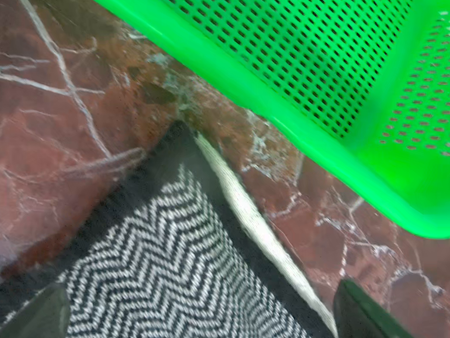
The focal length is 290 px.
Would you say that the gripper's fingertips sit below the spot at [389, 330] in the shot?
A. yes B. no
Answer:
B.
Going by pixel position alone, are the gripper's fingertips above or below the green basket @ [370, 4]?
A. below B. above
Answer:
A.
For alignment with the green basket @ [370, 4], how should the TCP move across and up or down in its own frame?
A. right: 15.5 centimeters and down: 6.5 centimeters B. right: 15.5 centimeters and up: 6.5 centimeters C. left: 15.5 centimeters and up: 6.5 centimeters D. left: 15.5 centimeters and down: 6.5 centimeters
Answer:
B.
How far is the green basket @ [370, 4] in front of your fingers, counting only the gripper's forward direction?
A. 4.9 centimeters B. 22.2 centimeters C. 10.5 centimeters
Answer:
B.
